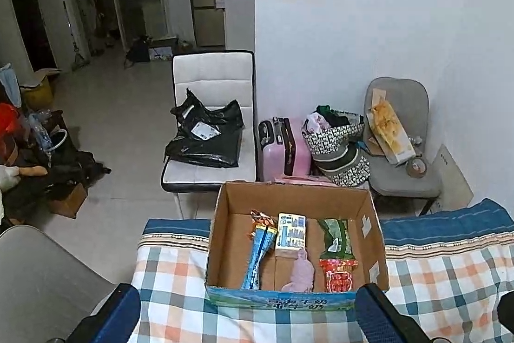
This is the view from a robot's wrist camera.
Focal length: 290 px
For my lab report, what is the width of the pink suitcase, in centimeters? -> About 20.4 centimeters
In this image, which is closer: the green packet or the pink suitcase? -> The green packet
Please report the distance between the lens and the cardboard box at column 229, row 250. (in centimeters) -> About 62.2 centimeters
